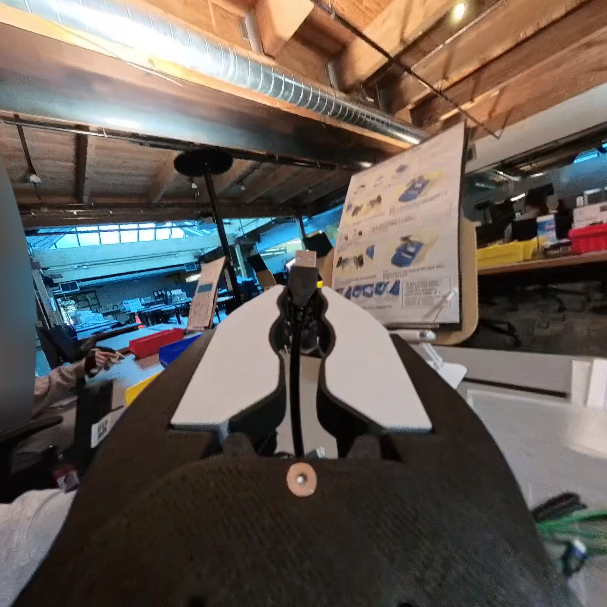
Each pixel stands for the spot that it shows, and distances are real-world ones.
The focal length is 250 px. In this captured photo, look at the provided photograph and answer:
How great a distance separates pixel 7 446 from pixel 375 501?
50.94 inches

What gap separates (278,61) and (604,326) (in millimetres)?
3942

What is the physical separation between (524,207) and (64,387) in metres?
4.721

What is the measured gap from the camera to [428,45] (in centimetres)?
332.4

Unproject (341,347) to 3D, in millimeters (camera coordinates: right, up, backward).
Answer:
(13, -16, -89)

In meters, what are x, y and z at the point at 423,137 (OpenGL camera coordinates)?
(2.090, 2.883, -4.436)

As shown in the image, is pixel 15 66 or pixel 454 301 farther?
pixel 15 66

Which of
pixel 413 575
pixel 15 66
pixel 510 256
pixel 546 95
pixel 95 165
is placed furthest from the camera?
pixel 546 95

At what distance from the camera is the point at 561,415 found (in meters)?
0.384

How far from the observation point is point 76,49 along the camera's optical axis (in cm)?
186.1

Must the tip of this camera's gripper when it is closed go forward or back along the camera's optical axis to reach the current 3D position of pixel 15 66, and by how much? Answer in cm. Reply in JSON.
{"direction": "forward", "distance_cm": 158.5}

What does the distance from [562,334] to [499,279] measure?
3.808 feet

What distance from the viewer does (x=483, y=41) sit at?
3.133 m

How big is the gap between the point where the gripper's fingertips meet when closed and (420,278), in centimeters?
40.0

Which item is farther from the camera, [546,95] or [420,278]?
[546,95]

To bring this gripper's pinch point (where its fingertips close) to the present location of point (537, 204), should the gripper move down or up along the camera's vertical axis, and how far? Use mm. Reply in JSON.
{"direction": "up", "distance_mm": 1254}

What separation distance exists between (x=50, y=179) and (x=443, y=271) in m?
6.356

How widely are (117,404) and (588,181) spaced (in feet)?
23.786

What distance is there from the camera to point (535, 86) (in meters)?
4.533

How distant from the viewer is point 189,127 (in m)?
2.454

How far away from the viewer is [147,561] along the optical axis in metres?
0.040

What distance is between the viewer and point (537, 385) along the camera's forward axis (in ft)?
1.525

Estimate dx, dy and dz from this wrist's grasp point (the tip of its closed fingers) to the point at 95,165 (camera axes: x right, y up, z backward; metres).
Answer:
(-3.463, 2.291, -4.104)

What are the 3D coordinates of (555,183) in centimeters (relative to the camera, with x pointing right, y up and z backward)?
(486.8, 232.0, -492.4)

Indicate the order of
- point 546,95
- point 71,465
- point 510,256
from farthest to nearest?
point 546,95 > point 510,256 > point 71,465

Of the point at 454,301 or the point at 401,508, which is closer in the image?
the point at 401,508

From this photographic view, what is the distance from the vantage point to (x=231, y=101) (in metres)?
2.669
